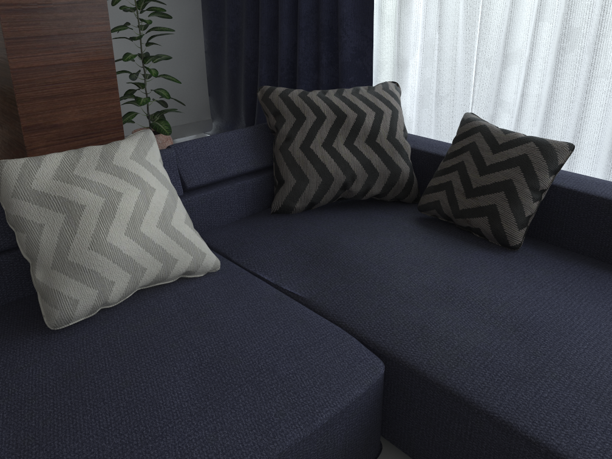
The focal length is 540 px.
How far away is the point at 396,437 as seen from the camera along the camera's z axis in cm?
138

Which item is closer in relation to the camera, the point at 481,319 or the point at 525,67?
the point at 481,319

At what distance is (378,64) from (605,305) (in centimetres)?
187

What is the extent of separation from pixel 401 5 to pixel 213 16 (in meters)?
1.63

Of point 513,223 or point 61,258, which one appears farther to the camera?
point 513,223

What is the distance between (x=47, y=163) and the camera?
141cm

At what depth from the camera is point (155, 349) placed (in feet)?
4.19

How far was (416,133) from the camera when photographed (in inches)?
111

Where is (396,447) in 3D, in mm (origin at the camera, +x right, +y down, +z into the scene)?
(234, 559, 1437)

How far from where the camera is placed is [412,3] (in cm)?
263

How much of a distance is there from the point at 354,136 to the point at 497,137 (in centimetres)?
50

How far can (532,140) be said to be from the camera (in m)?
1.72

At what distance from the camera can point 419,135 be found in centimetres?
283

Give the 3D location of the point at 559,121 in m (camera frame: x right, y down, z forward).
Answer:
(1.10, -0.47, 2.29)

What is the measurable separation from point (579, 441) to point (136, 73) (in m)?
3.04

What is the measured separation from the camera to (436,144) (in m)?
2.11

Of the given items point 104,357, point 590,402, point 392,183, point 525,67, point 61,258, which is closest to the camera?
point 590,402

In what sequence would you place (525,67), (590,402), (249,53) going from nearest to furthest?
(590,402)
(525,67)
(249,53)

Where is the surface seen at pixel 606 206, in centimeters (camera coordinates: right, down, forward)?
(92, -7, 164)

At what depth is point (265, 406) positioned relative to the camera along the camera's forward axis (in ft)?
3.76

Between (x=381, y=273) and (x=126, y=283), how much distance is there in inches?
27.5

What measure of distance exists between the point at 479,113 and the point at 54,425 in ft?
7.23
